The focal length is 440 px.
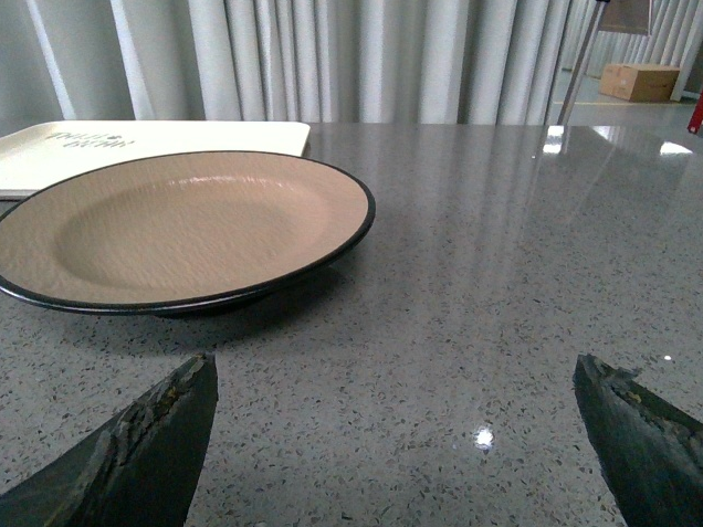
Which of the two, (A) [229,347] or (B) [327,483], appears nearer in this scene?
(B) [327,483]

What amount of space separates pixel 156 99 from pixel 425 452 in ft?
2.223

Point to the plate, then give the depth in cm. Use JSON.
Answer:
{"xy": [186, 230], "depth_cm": 30.8}

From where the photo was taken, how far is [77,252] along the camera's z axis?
0.265 m

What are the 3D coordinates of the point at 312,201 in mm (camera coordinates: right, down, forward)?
(-29, -45, 323)

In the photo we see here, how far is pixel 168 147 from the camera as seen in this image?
21.57 inches

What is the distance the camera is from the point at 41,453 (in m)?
0.174

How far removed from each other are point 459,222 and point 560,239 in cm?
8.0

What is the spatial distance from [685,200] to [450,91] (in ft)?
1.213

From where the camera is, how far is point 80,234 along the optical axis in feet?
0.913

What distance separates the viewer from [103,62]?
673 mm

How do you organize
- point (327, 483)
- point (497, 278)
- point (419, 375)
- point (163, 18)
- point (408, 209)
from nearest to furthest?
point (327, 483) < point (419, 375) < point (497, 278) < point (408, 209) < point (163, 18)

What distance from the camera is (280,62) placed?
0.647m

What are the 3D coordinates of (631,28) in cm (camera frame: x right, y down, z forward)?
(61.4, -51.6, 96.2)

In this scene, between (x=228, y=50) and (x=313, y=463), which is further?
(x=228, y=50)

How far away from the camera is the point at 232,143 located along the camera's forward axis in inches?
22.03

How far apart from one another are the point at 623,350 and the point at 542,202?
0.214 m

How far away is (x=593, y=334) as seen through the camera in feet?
0.794
